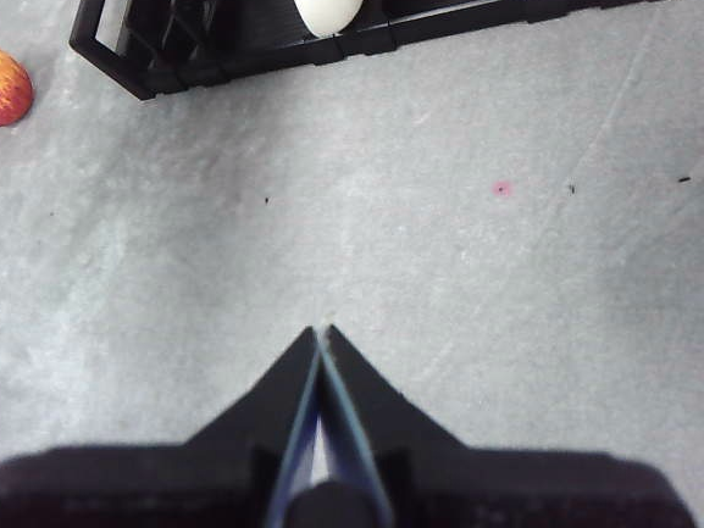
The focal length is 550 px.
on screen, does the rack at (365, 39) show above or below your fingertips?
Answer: above
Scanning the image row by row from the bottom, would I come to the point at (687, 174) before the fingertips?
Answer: no
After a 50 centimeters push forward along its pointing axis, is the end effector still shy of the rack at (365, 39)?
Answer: no
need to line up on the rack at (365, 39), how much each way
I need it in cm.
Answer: right 3.0 centimeters; up 6.0 centimeters
